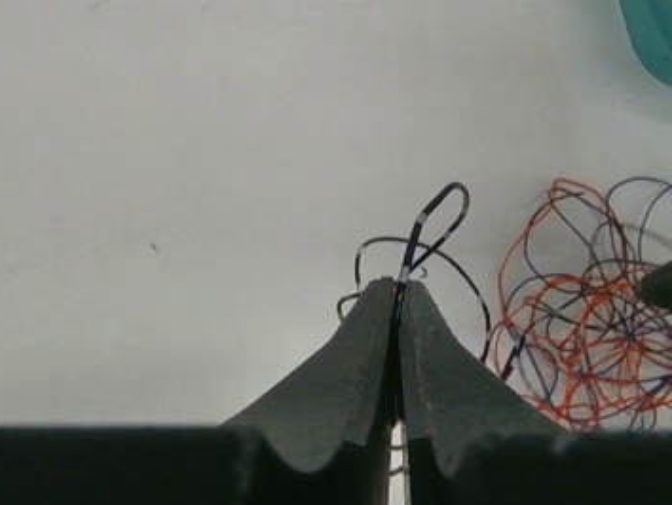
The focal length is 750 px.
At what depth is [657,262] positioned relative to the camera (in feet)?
1.755

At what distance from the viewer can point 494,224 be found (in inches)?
20.69

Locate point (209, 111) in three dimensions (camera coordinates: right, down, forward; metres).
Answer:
(-0.086, -0.098, 0.519)

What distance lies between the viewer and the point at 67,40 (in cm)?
51.9

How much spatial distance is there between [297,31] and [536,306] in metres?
0.262

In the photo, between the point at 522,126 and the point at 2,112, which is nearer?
the point at 2,112

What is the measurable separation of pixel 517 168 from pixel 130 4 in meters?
0.300

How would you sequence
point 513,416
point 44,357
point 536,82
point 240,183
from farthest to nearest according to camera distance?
point 536,82
point 240,183
point 44,357
point 513,416

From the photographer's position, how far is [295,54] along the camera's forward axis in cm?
53.6

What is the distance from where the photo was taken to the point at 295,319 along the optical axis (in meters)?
0.495

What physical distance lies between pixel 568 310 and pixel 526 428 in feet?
1.535

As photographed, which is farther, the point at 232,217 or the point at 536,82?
the point at 536,82

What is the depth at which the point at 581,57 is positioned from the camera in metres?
0.564

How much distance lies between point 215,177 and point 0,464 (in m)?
0.482

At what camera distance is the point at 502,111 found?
0.546 meters

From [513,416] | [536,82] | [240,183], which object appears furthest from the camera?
[536,82]

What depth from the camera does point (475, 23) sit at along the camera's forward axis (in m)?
0.559

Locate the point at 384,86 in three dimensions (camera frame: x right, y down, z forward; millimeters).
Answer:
(36, -122, 539)

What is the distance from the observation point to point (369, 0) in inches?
21.74

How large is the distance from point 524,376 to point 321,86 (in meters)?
0.249

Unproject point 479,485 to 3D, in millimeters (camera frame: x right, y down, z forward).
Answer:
(6, 10, 33)

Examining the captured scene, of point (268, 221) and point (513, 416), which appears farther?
point (268, 221)

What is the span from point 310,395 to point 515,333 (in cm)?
44.2
